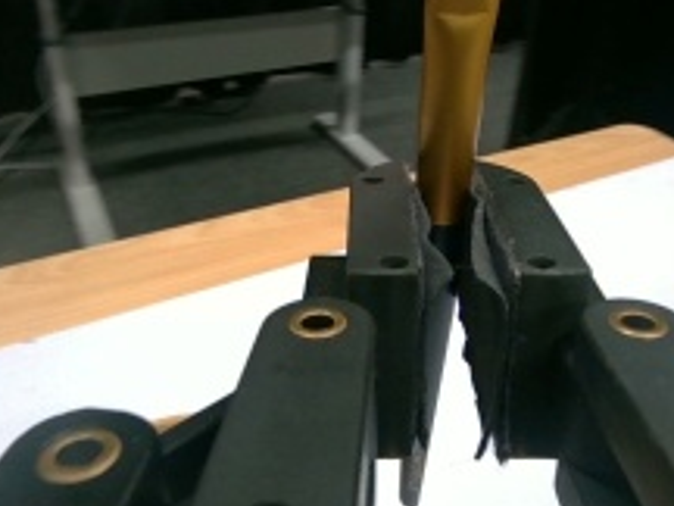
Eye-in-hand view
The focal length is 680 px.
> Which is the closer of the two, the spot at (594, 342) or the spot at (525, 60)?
the spot at (594, 342)
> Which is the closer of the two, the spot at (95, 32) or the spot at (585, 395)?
the spot at (585, 395)
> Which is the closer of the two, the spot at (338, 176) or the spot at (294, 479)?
the spot at (294, 479)
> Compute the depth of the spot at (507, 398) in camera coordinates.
around 3.5 in
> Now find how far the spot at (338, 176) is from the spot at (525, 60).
around 24.7 in
